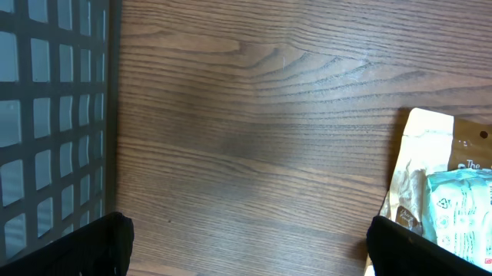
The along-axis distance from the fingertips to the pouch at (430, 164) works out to 12.9 centimetres.
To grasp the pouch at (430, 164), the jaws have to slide right.
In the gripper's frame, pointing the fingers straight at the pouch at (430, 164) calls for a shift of 17.5 centimetres right and 5.3 centimetres down.
